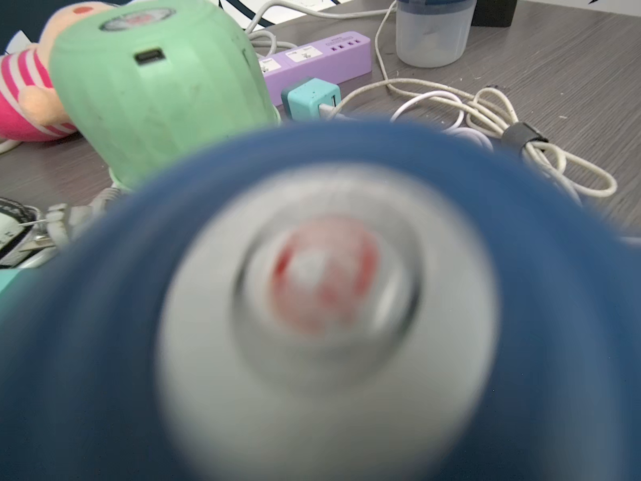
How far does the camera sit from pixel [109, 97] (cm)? About 10.6 cm
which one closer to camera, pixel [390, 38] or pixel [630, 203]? Pixel [630, 203]
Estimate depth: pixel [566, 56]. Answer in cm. About 27.8 cm
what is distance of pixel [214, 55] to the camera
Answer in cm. About 11.2 cm
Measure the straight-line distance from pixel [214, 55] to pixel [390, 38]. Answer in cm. About 35.6 cm
